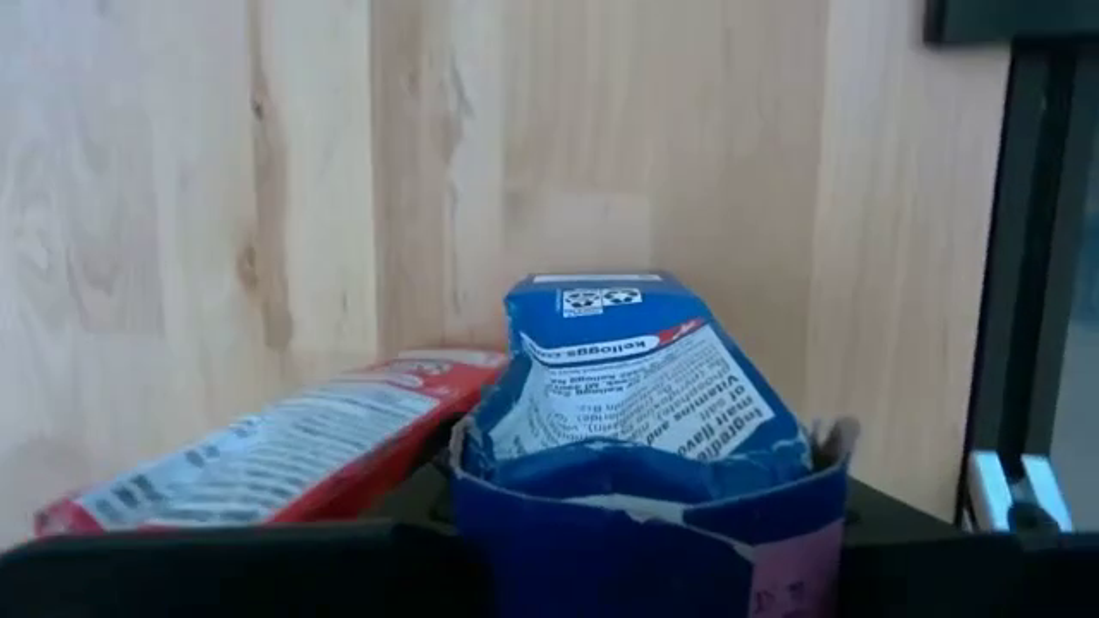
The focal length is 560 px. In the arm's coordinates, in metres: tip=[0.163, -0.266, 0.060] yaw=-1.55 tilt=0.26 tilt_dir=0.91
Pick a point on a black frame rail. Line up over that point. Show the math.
Black frame rail: at (1031, 258)
Going straight down, the gripper lands at: (631, 336)
Error right in the image ≈ 0.105 m
Error up in the image ≈ 0.027 m
Image right, in the arm's axes = (cos(yaw), sin(yaw)) = (cos(-1.55), sin(-1.55)) = (0.021, -1.000)
Image up, in the arm's axes = (-sin(yaw), cos(yaw)) = (1.000, 0.021)
Move = error right × image right + error up × image up = 0.105 × (0.021, -1.000) + 0.027 × (1.000, 0.021) = (0.029, -0.104) m
Goal = tip + move = (0.163, -0.266) + (0.029, -0.104) = (0.192, -0.370) m
Length of the move = √(0.029² + (-0.104)²) = 0.108 m
Already lined up (within 0.02 m)? 0.108 ≥ 0.02, so no
